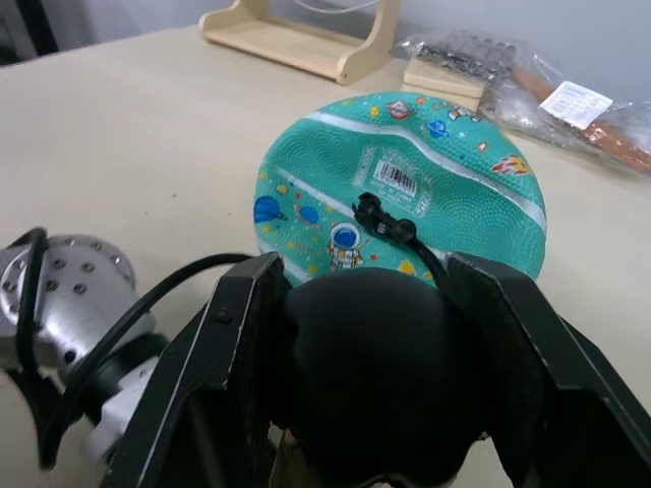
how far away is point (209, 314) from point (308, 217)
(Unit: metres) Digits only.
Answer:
0.195
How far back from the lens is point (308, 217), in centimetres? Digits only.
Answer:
26.0
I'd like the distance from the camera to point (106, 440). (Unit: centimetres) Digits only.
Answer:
15.9
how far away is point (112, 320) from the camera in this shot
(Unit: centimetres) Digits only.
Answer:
18.3
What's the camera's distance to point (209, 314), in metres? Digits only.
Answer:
0.067
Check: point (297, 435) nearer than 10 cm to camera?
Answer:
yes
